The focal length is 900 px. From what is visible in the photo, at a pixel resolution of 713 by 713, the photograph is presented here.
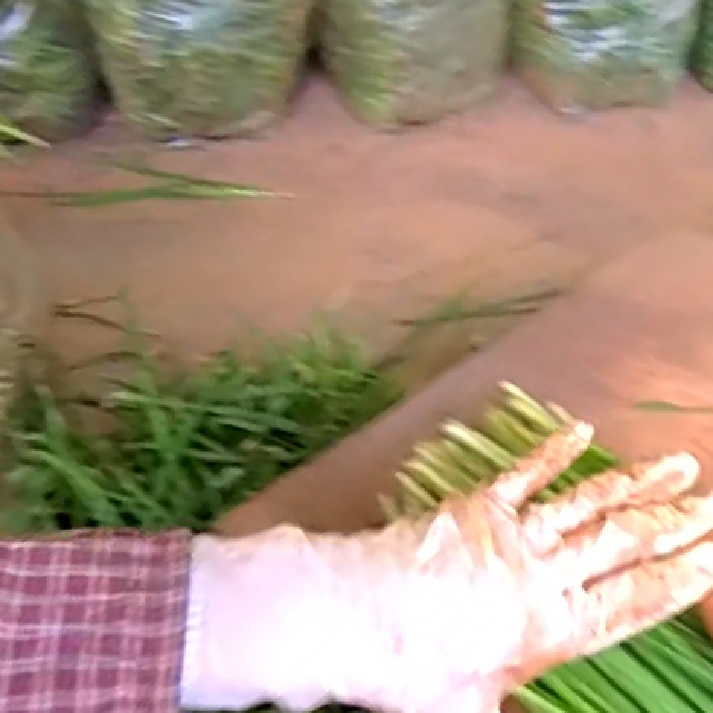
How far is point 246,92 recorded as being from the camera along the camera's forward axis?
53.09 inches

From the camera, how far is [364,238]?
1230 millimetres

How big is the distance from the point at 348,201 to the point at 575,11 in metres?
0.481

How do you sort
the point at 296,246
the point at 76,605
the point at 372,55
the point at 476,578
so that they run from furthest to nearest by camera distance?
the point at 372,55 > the point at 296,246 > the point at 476,578 > the point at 76,605

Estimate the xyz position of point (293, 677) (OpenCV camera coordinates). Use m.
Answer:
(-0.020, 0.108, 0.316)

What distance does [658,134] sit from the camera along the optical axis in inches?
57.57

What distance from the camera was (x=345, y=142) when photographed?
1440 mm

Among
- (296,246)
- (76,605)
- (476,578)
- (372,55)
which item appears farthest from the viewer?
(372,55)

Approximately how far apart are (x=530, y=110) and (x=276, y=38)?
0.439 meters

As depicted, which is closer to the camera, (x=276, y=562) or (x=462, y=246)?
(x=276, y=562)

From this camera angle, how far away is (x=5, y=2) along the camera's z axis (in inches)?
49.36

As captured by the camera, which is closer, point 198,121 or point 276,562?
point 276,562

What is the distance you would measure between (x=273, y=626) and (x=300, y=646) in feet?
0.038

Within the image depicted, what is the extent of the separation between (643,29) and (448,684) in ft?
4.268

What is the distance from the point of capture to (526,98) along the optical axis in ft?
4.825

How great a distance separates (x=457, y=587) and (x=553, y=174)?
3.801 feet

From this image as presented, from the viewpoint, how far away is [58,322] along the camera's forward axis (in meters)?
1.127

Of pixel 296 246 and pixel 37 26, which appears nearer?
pixel 296 246

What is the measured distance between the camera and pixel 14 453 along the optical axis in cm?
74.1

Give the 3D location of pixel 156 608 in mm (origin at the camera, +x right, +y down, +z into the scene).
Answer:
(-64, 81, 306)

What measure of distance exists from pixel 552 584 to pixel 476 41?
3.900 feet

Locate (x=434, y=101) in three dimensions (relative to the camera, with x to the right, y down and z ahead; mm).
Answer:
(130, -417, 1424)

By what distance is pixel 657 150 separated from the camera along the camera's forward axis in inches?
56.83
